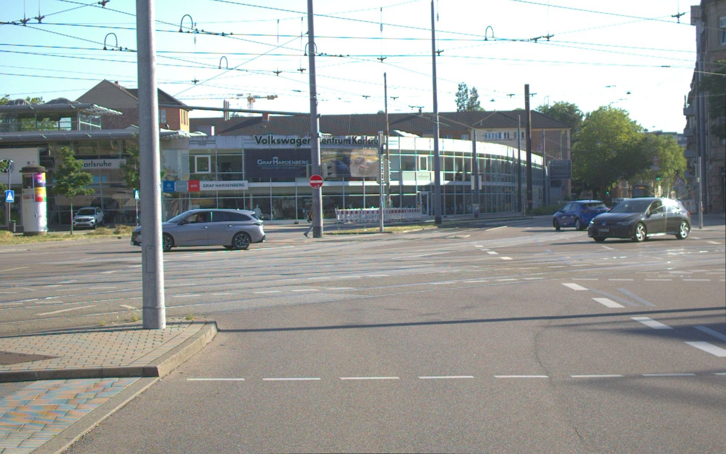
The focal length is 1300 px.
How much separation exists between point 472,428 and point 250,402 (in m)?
2.12

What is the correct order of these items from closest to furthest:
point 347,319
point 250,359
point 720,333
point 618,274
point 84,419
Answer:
1. point 84,419
2. point 250,359
3. point 720,333
4. point 347,319
5. point 618,274

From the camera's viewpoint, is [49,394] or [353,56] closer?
[49,394]

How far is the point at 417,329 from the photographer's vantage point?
16319 millimetres

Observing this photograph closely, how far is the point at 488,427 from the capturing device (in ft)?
29.8

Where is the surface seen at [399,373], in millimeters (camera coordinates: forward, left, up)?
(12138, -366, -1410)

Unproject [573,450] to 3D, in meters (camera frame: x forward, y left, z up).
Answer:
(8.26, -1.35, -1.44)

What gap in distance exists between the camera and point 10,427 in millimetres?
9033

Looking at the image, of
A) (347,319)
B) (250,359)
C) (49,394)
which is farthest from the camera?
(347,319)

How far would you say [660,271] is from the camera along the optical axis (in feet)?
87.6

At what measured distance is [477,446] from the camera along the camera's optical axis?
335 inches

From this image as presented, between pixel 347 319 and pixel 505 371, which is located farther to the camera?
pixel 347 319

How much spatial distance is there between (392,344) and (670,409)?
16.6 ft

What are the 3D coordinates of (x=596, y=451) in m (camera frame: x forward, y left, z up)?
(8.32, -1.51, -1.46)

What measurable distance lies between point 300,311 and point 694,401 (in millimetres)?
8858

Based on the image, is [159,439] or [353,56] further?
[353,56]

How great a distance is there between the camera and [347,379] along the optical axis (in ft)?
38.5

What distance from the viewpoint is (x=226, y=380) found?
37.8 ft

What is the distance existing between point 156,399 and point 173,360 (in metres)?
1.68

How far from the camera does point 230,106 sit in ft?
187

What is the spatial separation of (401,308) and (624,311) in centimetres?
323

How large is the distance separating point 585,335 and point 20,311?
8580 millimetres

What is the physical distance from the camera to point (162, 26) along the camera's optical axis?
14.8 metres
